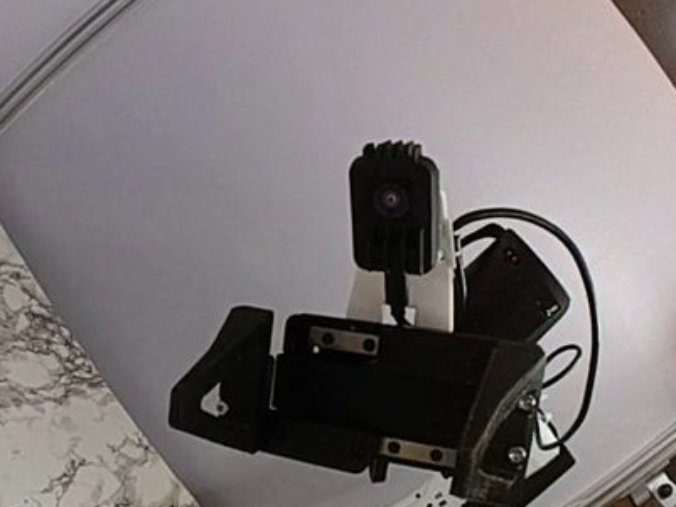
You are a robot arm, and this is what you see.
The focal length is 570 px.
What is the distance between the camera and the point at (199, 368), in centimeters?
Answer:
20.1 cm
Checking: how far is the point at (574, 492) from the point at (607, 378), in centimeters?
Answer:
17.9 cm
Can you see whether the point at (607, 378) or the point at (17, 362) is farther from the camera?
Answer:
the point at (607, 378)
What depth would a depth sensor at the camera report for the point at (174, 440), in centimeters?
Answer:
77.8 cm
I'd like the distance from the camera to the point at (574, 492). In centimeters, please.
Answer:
75.4 cm
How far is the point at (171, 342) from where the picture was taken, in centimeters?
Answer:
77.5 cm
